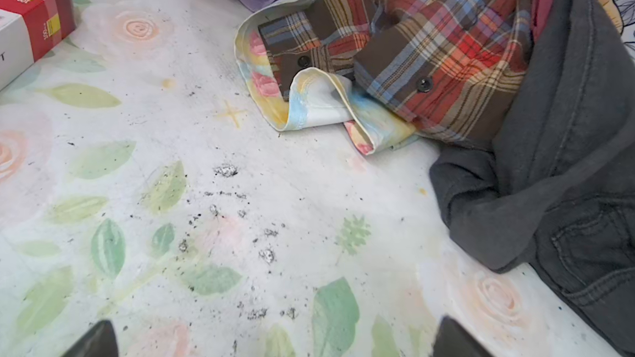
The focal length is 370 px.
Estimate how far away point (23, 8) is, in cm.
28.9
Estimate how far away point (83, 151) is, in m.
0.269
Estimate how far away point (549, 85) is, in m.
0.257
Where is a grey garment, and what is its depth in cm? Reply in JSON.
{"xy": [610, 193], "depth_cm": 25.3}
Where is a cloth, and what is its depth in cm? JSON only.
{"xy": [434, 39], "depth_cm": 30.0}
